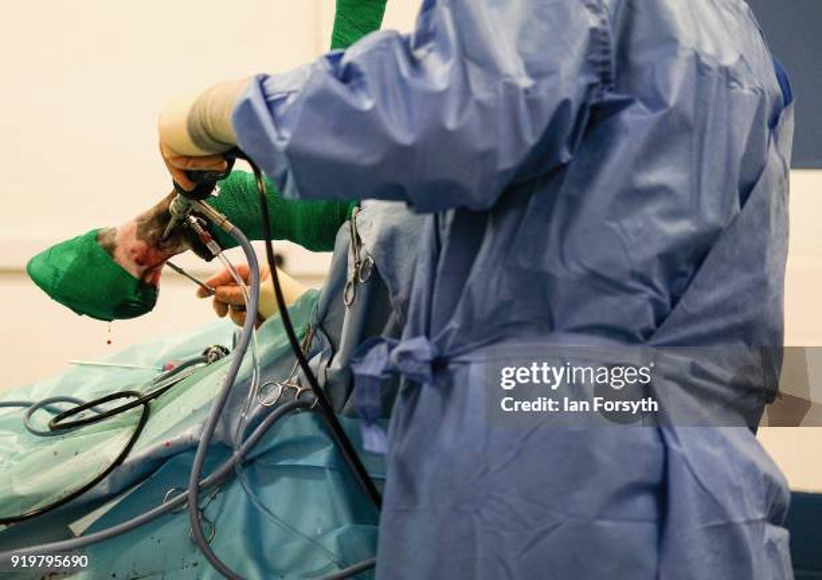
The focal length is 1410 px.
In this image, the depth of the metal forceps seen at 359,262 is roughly 5.1 feet.
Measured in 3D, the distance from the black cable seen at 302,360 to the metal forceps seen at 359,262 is 0.4 feet.
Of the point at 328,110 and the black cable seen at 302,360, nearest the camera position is the point at 328,110.
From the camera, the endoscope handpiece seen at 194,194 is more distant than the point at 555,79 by 1.2 feet.
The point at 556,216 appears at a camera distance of 4.5 feet.
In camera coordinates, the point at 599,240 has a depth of 4.4 feet.
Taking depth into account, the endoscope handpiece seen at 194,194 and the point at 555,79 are 1.8 feet apart.
